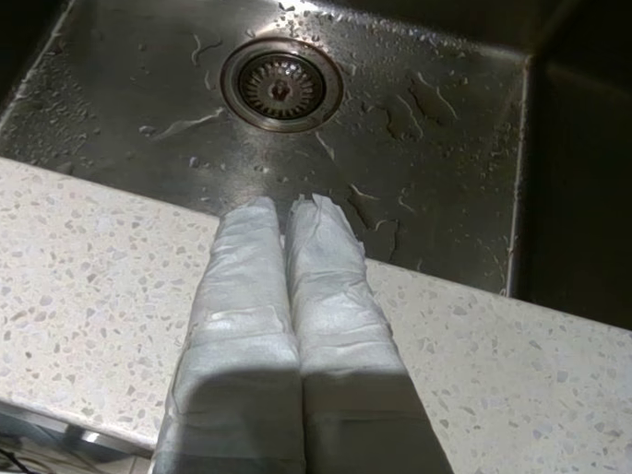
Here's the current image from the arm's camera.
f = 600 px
camera to the surface at (464, 112) distance pls
=> 60.6 centimeters
What is the depth value of the sink @ (145, 88)?
=> 56.7 centimeters
At what distance from the camera does the surface at (129, 78) appear?
=> 56.9 centimeters
